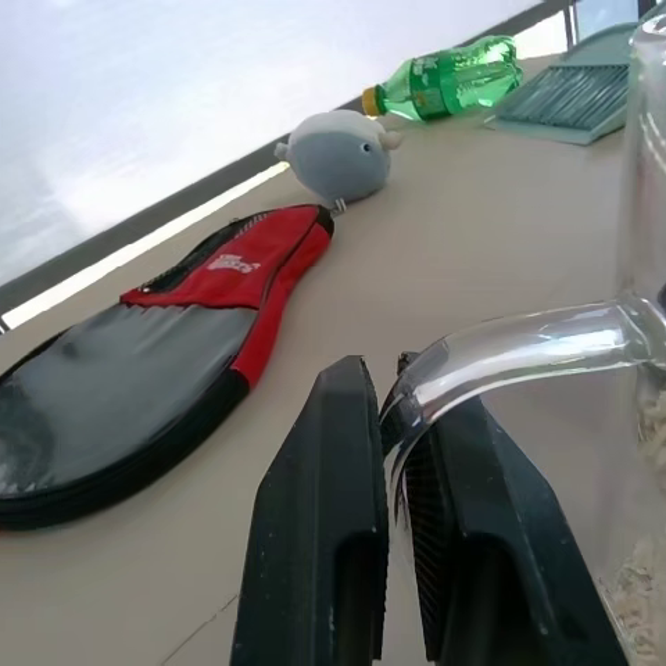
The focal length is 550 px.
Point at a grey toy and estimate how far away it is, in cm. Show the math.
Position in the image: (340, 149)
Edge pixels: (308, 118), (380, 189)
Apparent span = √((380 - 308)² + (189 - 118)²) = 101 px
Actual span ≈ 7.8 cm
Distance = focal length · actual span / apparent span = 550 · 7.8 / 101 = 42.5 cm
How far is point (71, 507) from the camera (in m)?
0.224
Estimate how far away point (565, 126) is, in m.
0.417
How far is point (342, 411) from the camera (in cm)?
7.4
